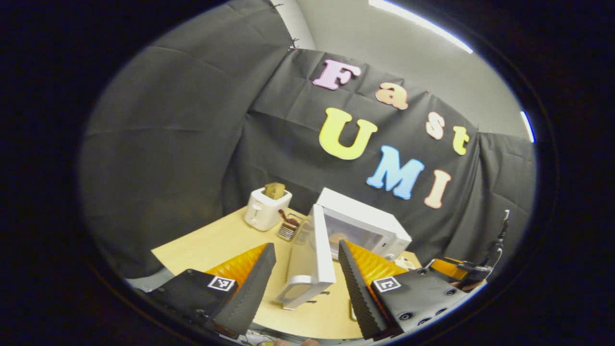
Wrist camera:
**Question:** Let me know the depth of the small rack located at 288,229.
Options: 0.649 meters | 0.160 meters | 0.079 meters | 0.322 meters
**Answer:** 0.649 meters

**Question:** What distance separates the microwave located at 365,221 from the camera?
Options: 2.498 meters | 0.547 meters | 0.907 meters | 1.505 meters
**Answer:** 0.547 meters

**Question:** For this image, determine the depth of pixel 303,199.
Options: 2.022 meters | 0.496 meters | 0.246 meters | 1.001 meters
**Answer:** 1.001 meters

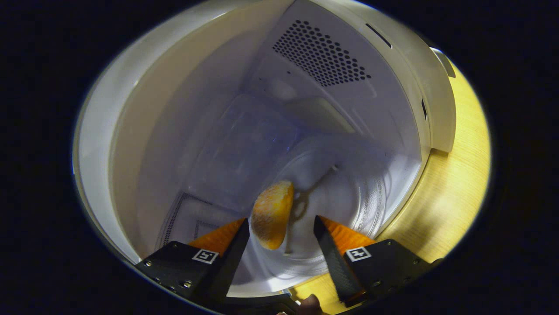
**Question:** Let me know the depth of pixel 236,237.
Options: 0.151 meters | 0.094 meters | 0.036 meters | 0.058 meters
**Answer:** 0.094 meters

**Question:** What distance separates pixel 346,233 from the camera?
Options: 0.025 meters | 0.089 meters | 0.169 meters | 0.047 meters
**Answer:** 0.089 meters

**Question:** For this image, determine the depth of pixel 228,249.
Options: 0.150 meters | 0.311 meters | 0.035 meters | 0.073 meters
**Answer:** 0.073 meters

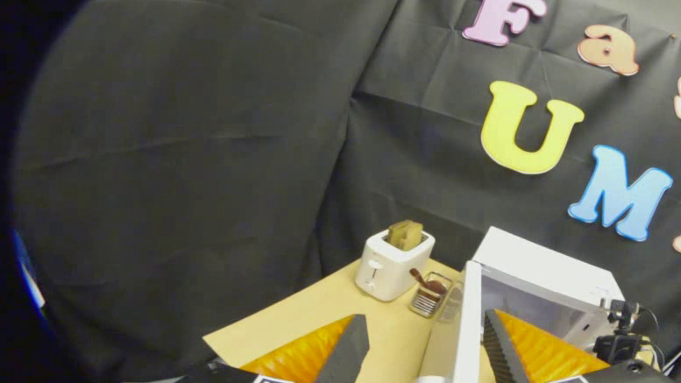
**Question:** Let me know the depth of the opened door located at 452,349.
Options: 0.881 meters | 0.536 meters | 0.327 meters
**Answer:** 0.327 meters

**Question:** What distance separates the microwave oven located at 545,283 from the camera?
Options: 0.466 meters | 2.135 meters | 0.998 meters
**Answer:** 0.466 meters

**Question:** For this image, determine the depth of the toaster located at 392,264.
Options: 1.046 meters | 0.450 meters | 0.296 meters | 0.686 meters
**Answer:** 0.686 meters

